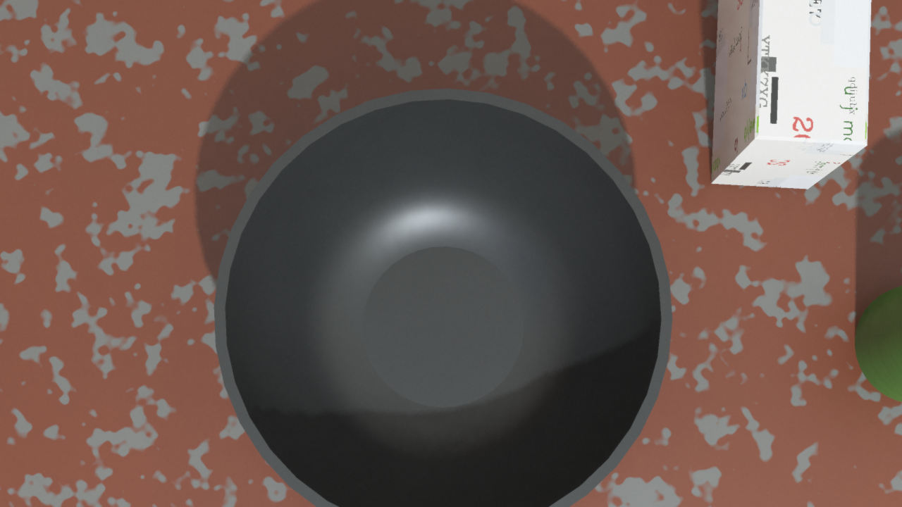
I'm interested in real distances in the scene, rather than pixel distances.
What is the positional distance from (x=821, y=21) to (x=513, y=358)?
13.4 centimetres

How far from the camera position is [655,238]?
0.464 metres

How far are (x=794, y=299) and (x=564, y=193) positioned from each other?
79mm

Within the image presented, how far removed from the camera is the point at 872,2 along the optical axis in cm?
52.4

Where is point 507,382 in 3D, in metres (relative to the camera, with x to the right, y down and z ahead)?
(0.016, 0.038, 0.505)

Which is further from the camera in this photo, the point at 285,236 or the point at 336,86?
the point at 336,86

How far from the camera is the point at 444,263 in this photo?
1.672 ft

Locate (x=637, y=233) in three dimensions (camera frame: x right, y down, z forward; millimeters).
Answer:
(51, -5, 469)

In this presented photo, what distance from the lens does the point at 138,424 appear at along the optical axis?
50.8cm

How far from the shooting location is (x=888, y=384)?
0.493 metres

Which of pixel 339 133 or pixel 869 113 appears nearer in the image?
pixel 339 133

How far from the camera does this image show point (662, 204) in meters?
0.516

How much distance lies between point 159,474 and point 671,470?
0.151 metres

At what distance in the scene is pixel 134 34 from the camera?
1.712ft

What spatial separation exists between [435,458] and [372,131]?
0.316 feet

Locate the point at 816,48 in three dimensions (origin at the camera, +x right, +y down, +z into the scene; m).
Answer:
(0.095, -0.053, 0.446)

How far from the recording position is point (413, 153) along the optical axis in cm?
49.5

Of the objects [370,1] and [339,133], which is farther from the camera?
[370,1]

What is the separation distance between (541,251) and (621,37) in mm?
71

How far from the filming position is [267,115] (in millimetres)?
519

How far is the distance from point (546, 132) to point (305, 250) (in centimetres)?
7.9
